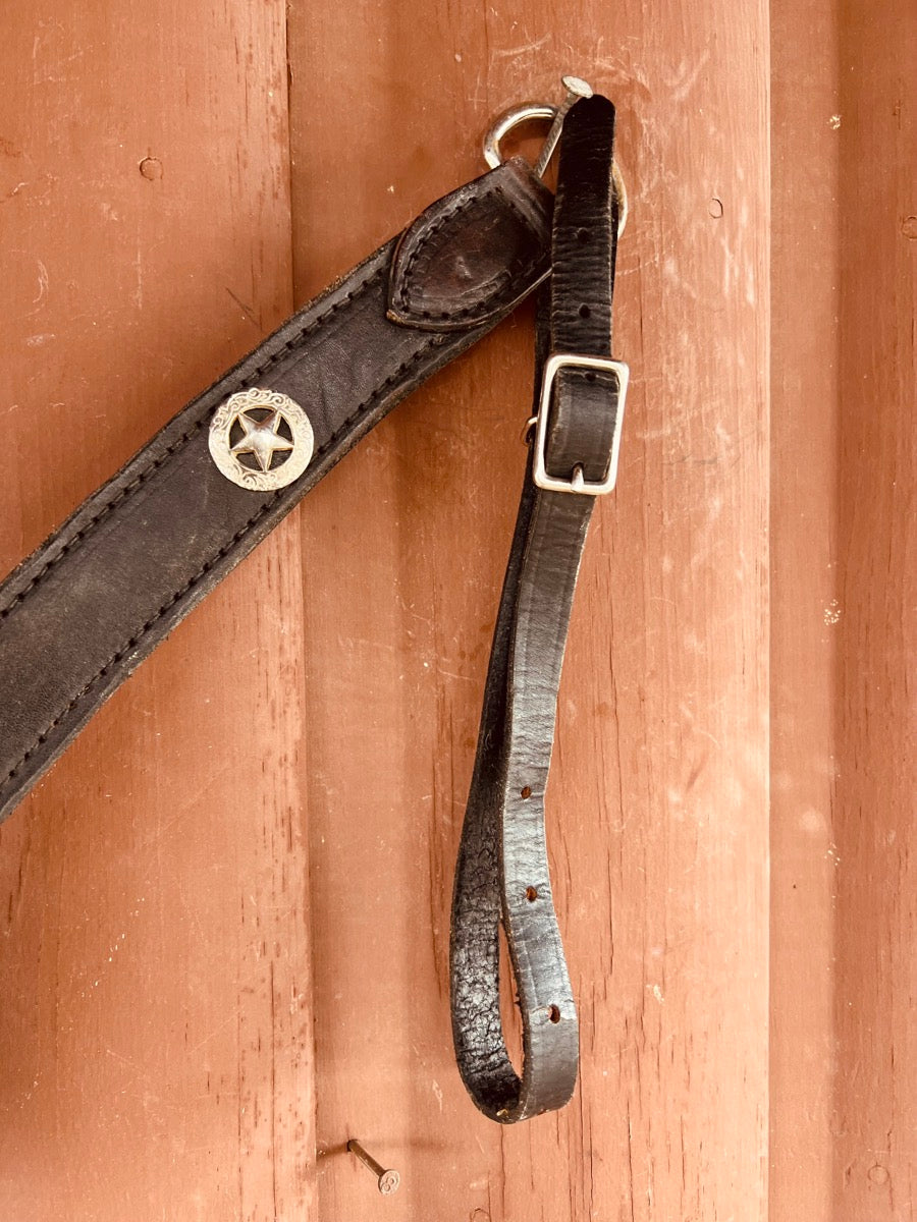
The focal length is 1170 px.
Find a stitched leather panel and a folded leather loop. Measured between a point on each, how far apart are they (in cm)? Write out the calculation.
Stitched leather panel: at (470, 258), depth ≈ 37.5 cm
Folded leather loop: at (532, 667), depth ≈ 38.1 cm
Difference in the image plane ≈ 13.3 cm
Depth difference = 38.1 − 37.5 = 0.6 cm
Distance = √(difference in the image plane² + depth difference²) = √(13.3² + 0.6²) = 13.3 cm
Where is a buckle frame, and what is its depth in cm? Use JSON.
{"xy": [543, 424], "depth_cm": 36.5}
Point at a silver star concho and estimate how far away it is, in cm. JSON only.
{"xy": [261, 439], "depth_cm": 36.1}
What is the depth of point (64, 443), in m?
0.373
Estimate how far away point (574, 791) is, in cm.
41.6
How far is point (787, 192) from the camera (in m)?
0.441
